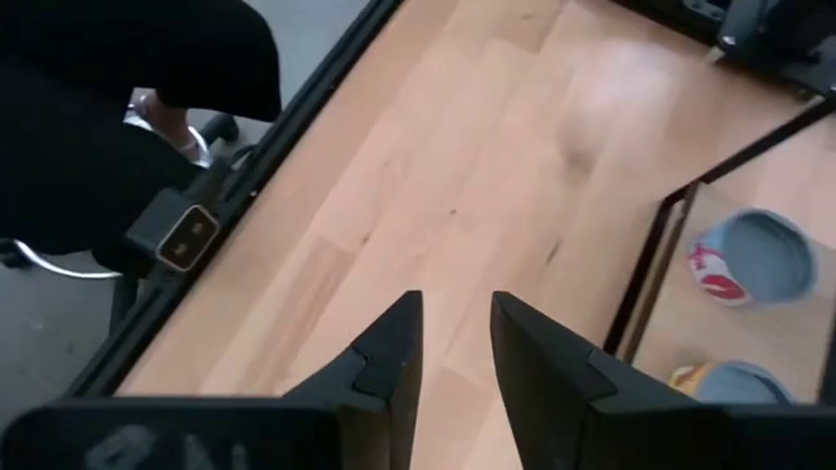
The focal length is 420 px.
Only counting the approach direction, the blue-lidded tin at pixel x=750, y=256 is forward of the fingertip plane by 166 mm.
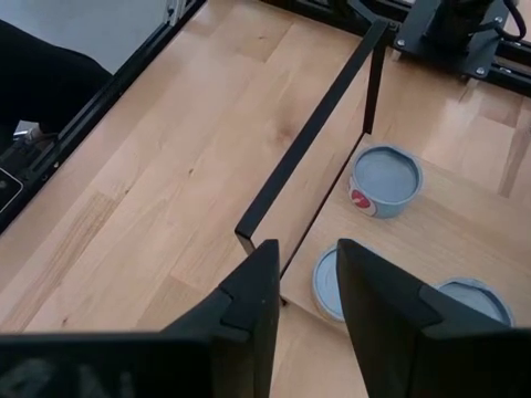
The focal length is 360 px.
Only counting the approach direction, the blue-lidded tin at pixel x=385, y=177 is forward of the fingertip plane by 225 mm.
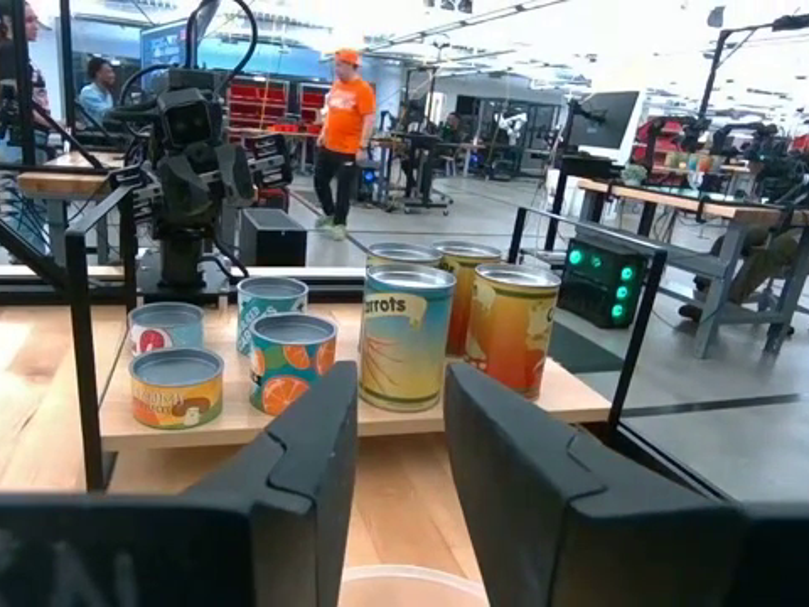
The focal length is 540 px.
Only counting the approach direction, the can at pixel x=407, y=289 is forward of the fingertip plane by 269 mm.
